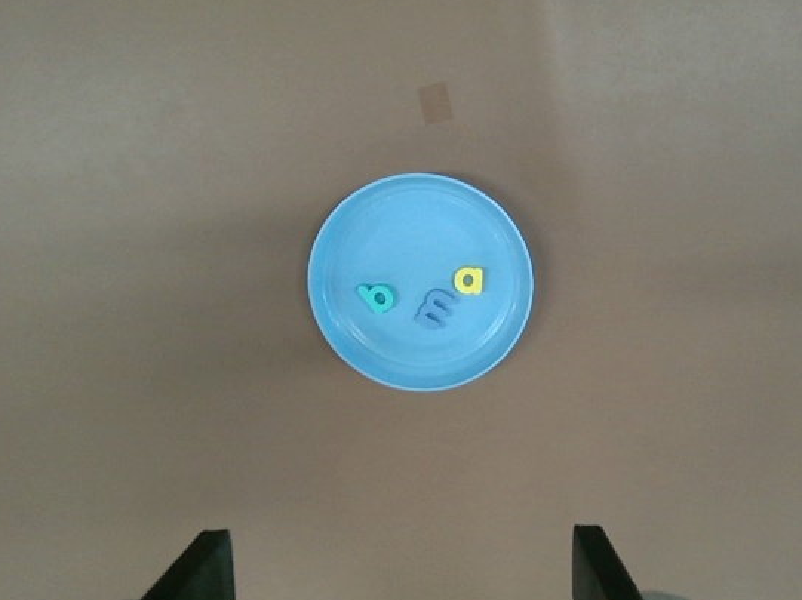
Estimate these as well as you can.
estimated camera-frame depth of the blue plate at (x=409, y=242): 513 mm
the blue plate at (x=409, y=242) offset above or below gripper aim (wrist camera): Up: 101 mm
